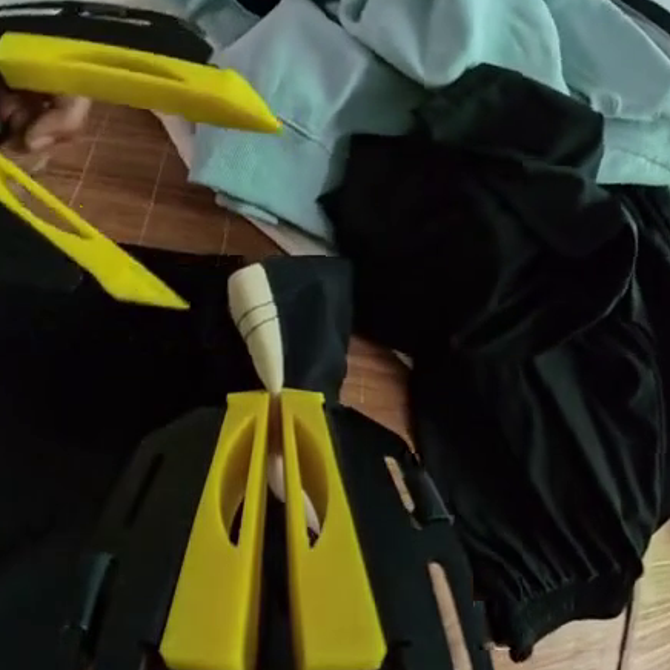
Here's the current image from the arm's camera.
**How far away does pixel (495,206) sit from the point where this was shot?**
Roughly 13.2 inches from the viewpoint.

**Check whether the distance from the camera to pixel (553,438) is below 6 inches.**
No.

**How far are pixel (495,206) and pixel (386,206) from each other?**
I get 3.5 inches.

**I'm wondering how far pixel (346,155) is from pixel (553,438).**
Around 12.4 inches, point to point.

